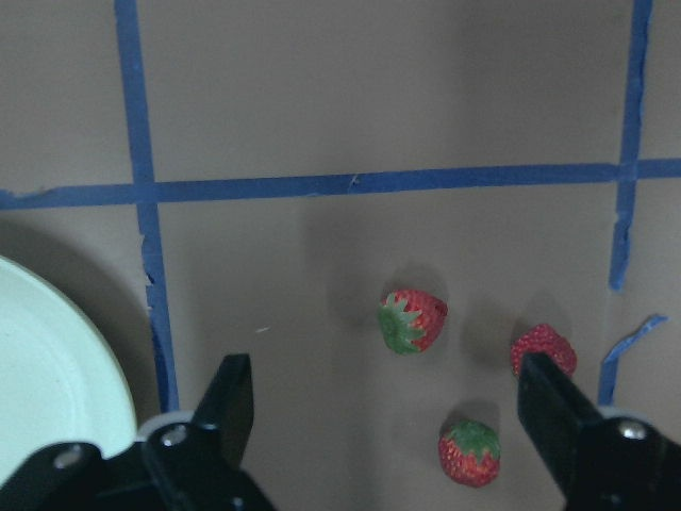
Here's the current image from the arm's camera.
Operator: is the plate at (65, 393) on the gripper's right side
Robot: No.
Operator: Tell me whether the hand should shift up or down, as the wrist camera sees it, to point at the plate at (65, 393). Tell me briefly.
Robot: Head down to aim at the plate at (65, 393).
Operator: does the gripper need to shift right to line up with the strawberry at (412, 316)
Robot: Yes.
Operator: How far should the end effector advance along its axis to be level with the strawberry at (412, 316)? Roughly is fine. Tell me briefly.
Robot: 3 inches.
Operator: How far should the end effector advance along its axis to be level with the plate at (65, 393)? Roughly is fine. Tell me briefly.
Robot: 3 inches in the pointing direction.
